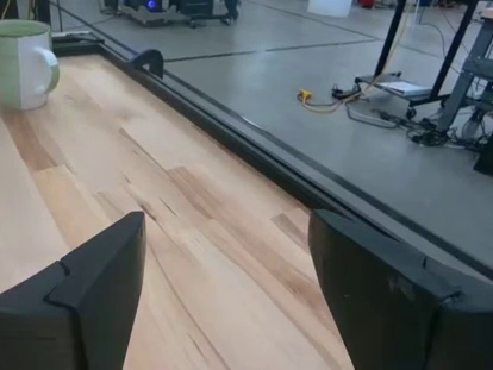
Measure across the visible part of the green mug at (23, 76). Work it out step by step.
Physical span ≈ 11.8 cm
Edges: (11, 20), (31, 108)
Span in the image = √((31 − 11)² + (108 − 20)²) = 90 px
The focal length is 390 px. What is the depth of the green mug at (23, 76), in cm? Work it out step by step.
Depth = focal length × physical span / span in the image = 390 × 11.8 / 90 = 51.1 cm
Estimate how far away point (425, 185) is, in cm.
212.0
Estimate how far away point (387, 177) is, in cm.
216.2
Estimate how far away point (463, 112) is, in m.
2.801
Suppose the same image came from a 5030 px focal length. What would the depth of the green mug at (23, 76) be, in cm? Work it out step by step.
Depth = focal length × physical span / span in the image = 5030 × 11.8 / 90 = 659.5 cm
